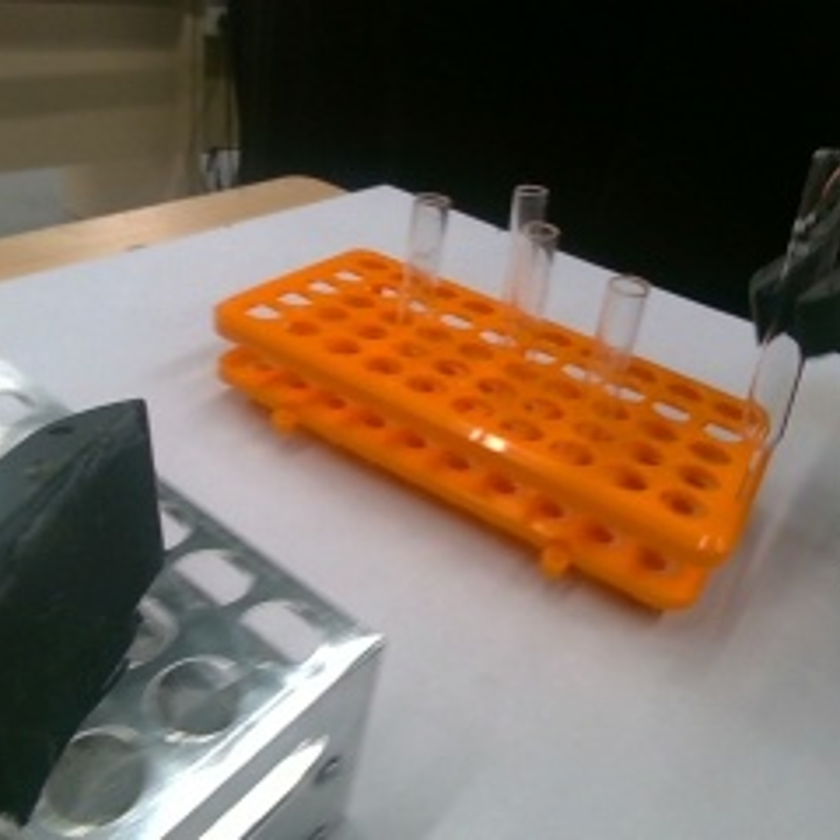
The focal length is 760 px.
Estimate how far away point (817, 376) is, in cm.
50.6
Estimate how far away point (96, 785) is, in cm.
13.6
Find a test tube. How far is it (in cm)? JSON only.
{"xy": [428, 204], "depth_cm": 31.3}
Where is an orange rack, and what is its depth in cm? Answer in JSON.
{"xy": [614, 481], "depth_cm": 29.5}
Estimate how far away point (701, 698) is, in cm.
26.8
